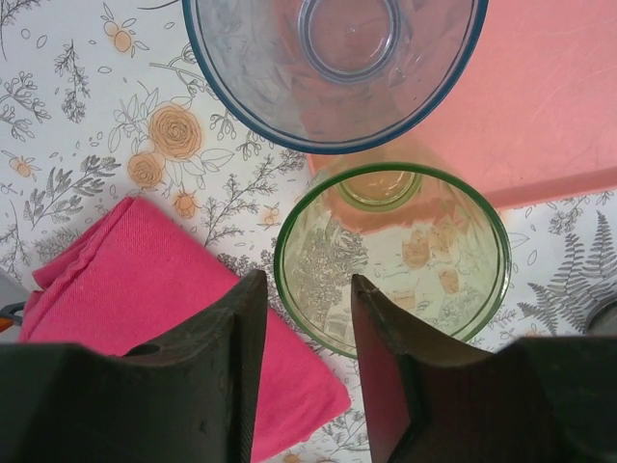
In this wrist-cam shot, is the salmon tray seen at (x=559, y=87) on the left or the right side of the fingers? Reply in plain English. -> right
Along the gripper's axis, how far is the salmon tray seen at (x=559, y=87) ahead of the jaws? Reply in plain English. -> 131 millimetres from the fingertips.
